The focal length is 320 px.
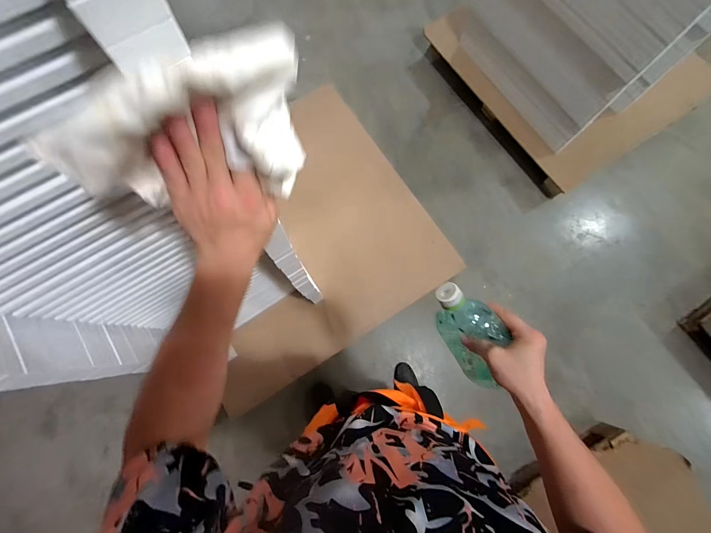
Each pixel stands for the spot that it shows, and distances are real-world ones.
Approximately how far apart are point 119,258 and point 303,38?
175.4 cm

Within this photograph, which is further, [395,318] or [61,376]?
[395,318]

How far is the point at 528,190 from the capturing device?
1.688 metres

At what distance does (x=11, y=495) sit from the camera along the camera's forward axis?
1.329m

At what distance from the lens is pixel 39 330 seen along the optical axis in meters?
0.507

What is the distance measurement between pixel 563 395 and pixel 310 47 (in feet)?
7.097

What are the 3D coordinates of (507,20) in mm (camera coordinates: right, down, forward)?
(691, -1114, 1455)

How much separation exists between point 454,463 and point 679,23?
1348 millimetres

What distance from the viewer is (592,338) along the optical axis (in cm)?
158.2

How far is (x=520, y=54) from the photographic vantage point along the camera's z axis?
147.0 cm

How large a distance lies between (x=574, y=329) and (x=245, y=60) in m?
1.880

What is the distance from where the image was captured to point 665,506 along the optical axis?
1.147 metres

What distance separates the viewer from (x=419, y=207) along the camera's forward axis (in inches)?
57.95

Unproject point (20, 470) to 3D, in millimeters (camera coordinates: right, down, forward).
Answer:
(-1420, 863, 1348)

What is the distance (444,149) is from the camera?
5.461ft

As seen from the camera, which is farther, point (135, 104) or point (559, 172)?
point (559, 172)

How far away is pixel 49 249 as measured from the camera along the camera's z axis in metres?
0.420

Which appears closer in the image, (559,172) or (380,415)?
(380,415)

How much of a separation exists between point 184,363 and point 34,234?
265mm

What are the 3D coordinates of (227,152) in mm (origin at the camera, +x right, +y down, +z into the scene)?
(-113, -100, 281)

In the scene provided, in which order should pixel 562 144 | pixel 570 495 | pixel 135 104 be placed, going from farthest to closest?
pixel 562 144, pixel 570 495, pixel 135 104

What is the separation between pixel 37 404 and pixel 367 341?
1.465m

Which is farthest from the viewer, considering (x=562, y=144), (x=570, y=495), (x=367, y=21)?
(x=367, y=21)
